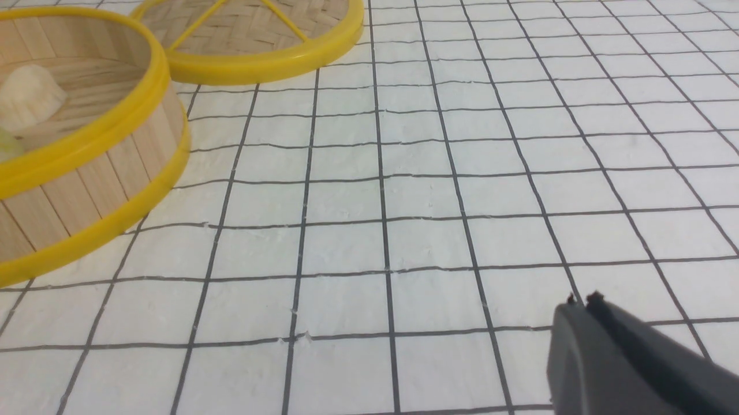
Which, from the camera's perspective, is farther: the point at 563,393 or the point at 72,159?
the point at 72,159

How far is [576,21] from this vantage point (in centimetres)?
51.7

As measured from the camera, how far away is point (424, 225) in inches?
12.22

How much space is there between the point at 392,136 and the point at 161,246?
172 mm

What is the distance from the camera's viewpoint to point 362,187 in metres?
0.34

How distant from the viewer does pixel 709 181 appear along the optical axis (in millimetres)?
336

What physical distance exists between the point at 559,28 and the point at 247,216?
364 millimetres

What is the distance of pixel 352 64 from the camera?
1.506 ft

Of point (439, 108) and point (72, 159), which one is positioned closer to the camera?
point (72, 159)

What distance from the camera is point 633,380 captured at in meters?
0.08

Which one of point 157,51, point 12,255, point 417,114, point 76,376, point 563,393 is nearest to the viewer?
point 563,393

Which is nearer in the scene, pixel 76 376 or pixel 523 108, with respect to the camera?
pixel 76 376

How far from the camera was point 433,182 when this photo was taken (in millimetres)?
339

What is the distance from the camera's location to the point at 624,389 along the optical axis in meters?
0.08

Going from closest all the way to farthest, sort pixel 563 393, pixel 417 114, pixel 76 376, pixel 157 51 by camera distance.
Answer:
pixel 563 393 < pixel 76 376 < pixel 157 51 < pixel 417 114

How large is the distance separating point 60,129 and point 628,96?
412 millimetres

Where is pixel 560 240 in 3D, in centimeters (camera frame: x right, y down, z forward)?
(10.3, 1.3, 30.0)

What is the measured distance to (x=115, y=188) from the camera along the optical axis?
0.30 meters

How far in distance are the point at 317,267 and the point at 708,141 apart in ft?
0.94

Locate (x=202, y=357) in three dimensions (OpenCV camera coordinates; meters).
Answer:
(-0.084, 0.066, 0.247)

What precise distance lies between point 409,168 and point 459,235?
6.9cm

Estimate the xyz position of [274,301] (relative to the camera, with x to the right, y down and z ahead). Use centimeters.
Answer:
(-5.5, 4.4, 27.0)

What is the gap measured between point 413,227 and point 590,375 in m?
0.23
